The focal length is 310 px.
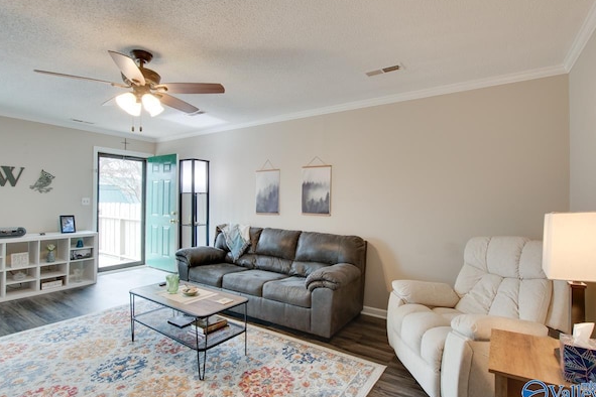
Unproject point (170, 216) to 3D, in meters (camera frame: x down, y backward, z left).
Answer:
(0.31, -5.39, 2.21)

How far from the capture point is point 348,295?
3181mm

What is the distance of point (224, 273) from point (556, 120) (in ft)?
12.1

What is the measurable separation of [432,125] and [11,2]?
3.50 m

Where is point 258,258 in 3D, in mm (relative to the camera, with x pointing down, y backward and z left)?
(803, -4143, 526)

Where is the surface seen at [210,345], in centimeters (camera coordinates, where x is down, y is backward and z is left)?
(115, -242, 69)

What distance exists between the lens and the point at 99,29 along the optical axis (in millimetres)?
2189

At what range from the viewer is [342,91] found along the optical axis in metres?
3.43

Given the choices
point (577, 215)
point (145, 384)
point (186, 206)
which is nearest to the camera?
point (577, 215)

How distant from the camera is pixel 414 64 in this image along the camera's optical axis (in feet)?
9.05

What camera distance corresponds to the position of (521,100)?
288 centimetres

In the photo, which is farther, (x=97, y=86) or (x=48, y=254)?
(x=48, y=254)

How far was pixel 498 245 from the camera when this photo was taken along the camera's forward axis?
2.64 metres

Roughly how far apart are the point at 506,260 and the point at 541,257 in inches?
9.1

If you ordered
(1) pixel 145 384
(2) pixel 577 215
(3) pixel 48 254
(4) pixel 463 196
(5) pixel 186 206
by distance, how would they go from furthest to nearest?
(5) pixel 186 206 → (3) pixel 48 254 → (4) pixel 463 196 → (1) pixel 145 384 → (2) pixel 577 215

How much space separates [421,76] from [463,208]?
1371 mm

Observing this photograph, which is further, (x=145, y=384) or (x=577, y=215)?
(x=145, y=384)

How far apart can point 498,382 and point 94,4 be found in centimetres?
297

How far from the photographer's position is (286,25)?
214cm

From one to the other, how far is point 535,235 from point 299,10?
9.10 ft

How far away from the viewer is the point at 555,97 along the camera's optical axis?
2747 mm

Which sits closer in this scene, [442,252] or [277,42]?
[277,42]

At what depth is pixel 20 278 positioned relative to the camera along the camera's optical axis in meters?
4.23
